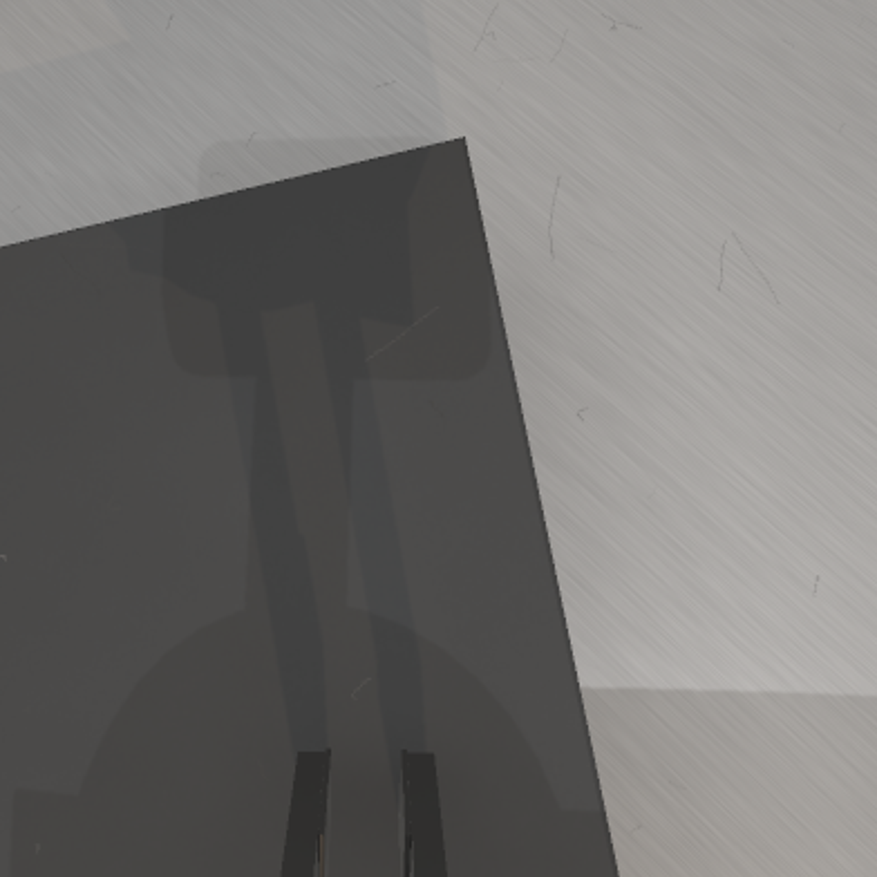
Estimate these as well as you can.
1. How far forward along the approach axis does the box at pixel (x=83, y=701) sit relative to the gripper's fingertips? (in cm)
1.4 centimeters
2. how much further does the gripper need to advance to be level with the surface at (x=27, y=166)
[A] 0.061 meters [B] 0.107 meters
B
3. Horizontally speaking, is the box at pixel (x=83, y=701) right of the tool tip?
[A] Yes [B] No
B
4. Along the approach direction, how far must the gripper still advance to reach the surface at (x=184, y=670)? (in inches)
0.6 inches
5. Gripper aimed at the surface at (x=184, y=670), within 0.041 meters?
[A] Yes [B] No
A
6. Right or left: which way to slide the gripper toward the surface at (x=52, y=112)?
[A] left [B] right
A
